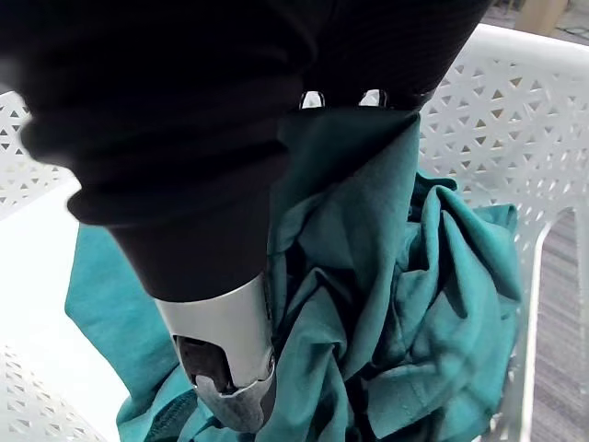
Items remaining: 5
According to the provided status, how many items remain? 5 items
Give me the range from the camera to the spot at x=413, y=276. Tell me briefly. Around 11.1 centimetres.
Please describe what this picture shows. The picture shows a black and silver gripper over crumpled teal fabric inside a white plastic basket with triangular perforations.
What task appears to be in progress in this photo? A gripper appears to be handling fabric in a basket.
